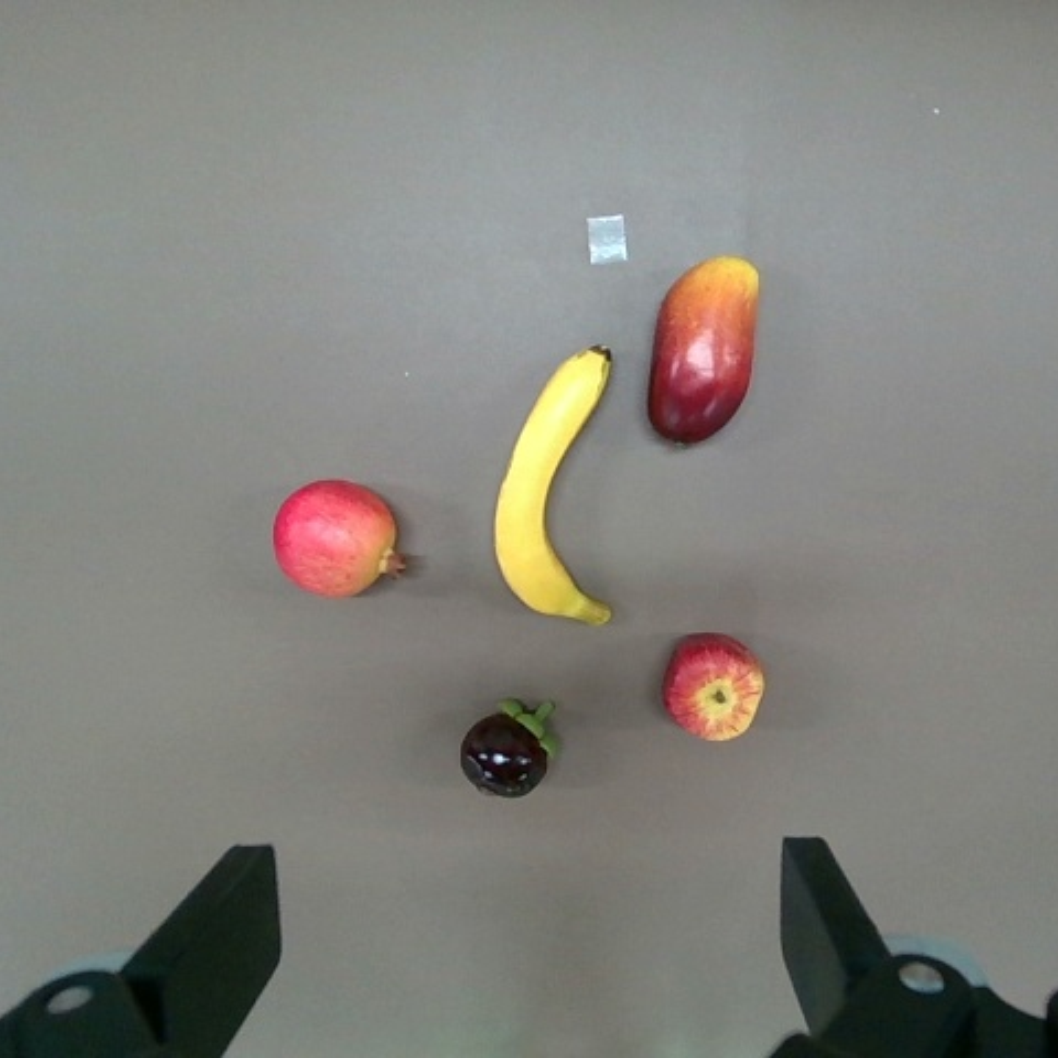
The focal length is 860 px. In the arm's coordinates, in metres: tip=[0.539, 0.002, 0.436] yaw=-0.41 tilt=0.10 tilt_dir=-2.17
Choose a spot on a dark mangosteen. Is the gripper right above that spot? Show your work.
Dark mangosteen: pixel (503, 748)
Where the gripper would land: (586, 508)
Gap right in the image: about -0.057 m
Gap up in the image: about -0.153 m
Image right, in the arm's axes = (cos(yaw), sin(yaw)) = (cos(-0.41), sin(-0.41)) = (0.917, -0.399)
Image up, in the arm's axes = (-sin(yaw), cos(yaw)) = (0.399, 0.917)
Move = gap right * image right + gap up * image up = -0.057 * (0.917, -0.399) + (-0.153) * (0.399, 0.917) = (-0.113, -0.118) m
New position = tip + move = (0.539, 0.002) + (-0.113, -0.118) = (0.426, -0.116) m
Length of the move = sqrt((-0.113)^2 + (-0.118)^2) = 0.163 m
Lined up (within 0.02 m)? 0.163 >= 0.02, so no
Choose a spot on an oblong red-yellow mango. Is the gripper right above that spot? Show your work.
Oblong red-yellow mango: pixel (706, 344)
Where the gripper would land: (586, 508)
Gap right in the image: about 0.077 m
Gap up in the image: about 0.110 m
Image right, in the arm's axes = (cos(yaw), sin(yaw)) = (cos(-0.41), sin(-0.41)) = (0.917, -0.399)
Image up, in the arm's axes = (-sin(yaw), cos(yaw)) = (0.399, 0.917)
Move = gap right * image right + gap up * image up = 0.077 * (0.917, -0.399) + 0.110 * (0.399, 0.917) = (0.114, 0.070) m
New position = tip + move = (0.539, 0.002) + (0.114, 0.070) = (0.653, 0.072) m
Length of the move = sqrt(0.114^2 + 0.070^2) = 0.134 m
Lined up (within 0.02 m)? 0.134 >= 0.02, so no
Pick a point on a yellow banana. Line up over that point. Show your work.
Yellow banana: pixel (545, 483)
Where the gripper would land: (586, 508)
Gap right in the image: about -0.026 m
Gap up in the image: about 0.022 m
Image right, in the arm's axes = (cos(yaw), sin(yaw)) = (cos(-0.41), sin(-0.41)) = (0.917, -0.399)
Image up, in the arm's axes = (-sin(yaw), cos(yaw)) = (0.399, 0.917)
Move = gap right * image right + gap up * image up = -0.026 * (0.917, -0.399) + 0.022 * (0.399, 0.917) = (-0.015, 0.031) m
New position = tip + move = (0.539, 0.002) + (-0.015, 0.031) = (0.524, 0.033) m
Length of the move = sqrt((-0.015)^2 + 0.031^2) = 0.034 m
Lined up before the move (within 0.02 m)? 0.034 >= 0.02, so no
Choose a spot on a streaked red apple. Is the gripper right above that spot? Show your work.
Streaked red apple: pixel (715, 686)
Where the gripper would land: (586, 508)
Gap right in the image: about 0.084 m
Gap up in the image: about -0.108 m
Image right, in the arm's axes = (cos(yaw), sin(yaw)) = (cos(-0.41), sin(-0.41)) = (0.917, -0.399)
Image up, in the arm's axes = (-sin(yaw), cos(yaw)) = (0.399, 0.917)
Move = gap right * image right + gap up * image up = 0.084 * (0.917, -0.399) + (-0.108) * (0.399, 0.917) = (0.034, -0.133) m
New position = tip + move = (0.539, 0.002) + (0.034, -0.133) = (0.573, -0.131) m
Length of the move = sqrt(0.034^2 + (-0.133)^2) = 0.137 m
Lined up (within 0.02 m)? 0.137 >= 0.02, so no
